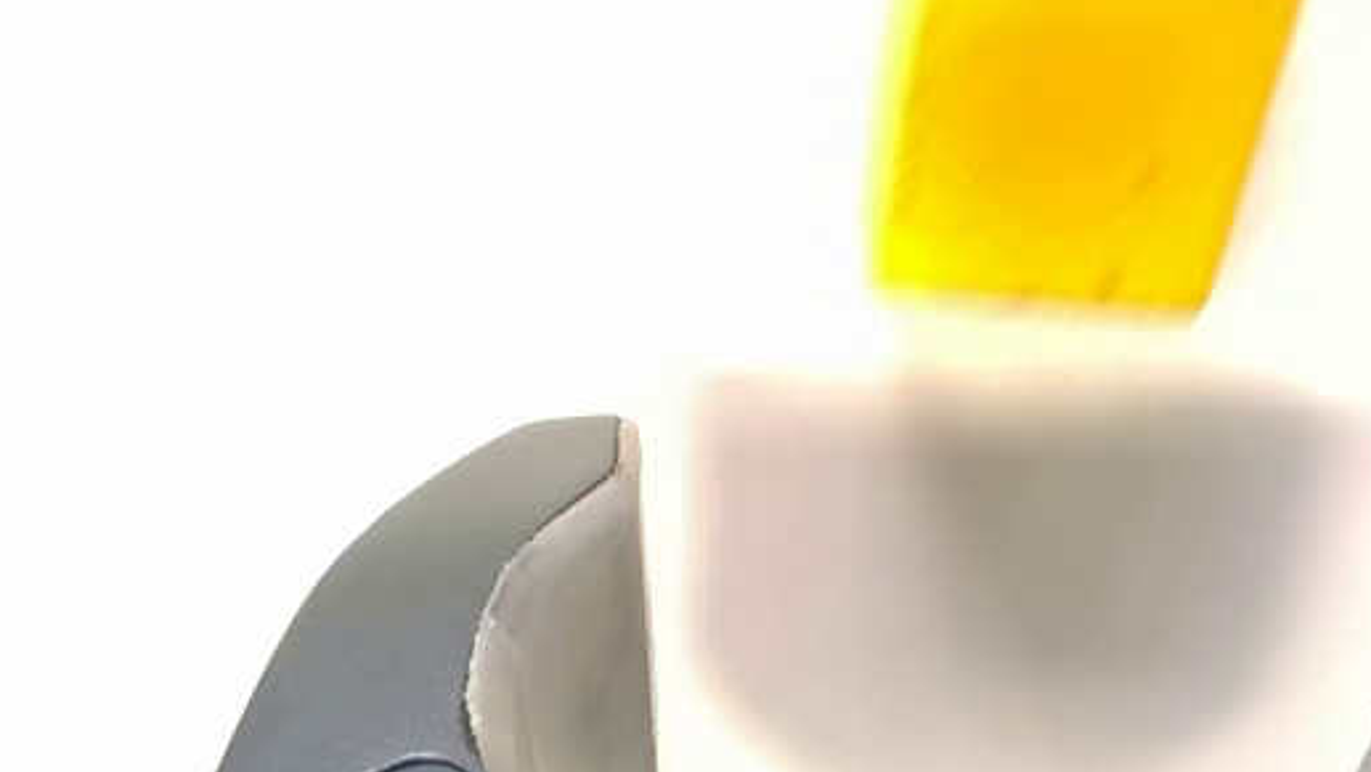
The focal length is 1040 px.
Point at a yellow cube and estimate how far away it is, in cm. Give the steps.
Pixel: (1077, 78)
Endpoints: (883, 97), (1258, 133)
Size in the image = sqrt((1258 - 883)^2 + (133 - 97)^2) = 377 px
Physical size ≈ 4.1 cm
Depth = focal length * physical size / size in the image = 1040 * 4.1 / 377 = 11.3 cm
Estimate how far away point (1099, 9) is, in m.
0.112
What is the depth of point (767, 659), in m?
0.203
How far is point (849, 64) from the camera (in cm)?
15.3
